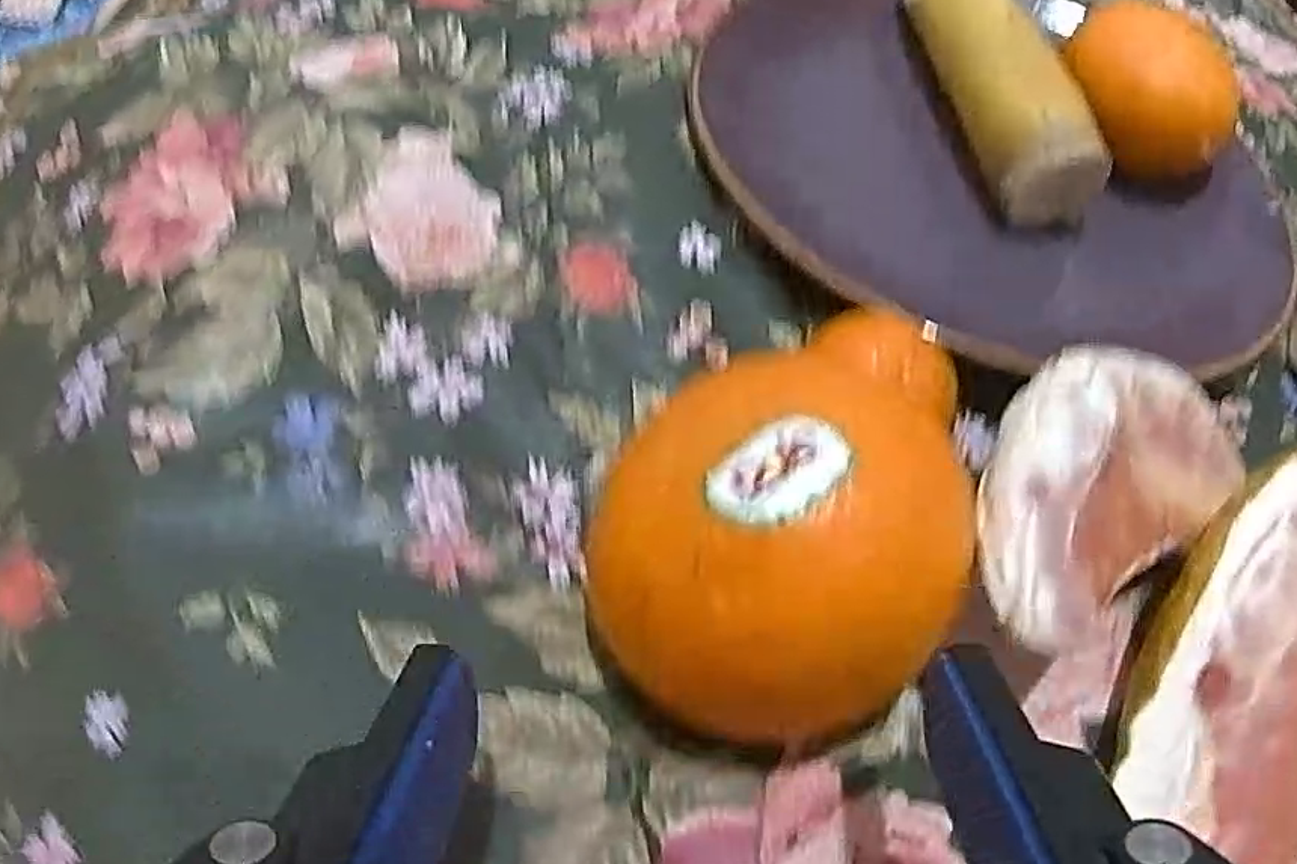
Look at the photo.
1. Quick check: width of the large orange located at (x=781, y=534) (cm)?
To fit around the large orange located at (x=781, y=534), the fingers should spread 6.3 centimeters.
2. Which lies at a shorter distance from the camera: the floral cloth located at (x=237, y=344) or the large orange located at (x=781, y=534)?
Comparing how far the floral cloth located at (x=237, y=344) and the large orange located at (x=781, y=534) are from the camera, the nearer is the large orange.
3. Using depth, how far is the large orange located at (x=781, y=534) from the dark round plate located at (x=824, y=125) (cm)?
The dark round plate located at (x=824, y=125) lies at a distance from the large orange located at (x=781, y=534) of about 16.8 centimeters.
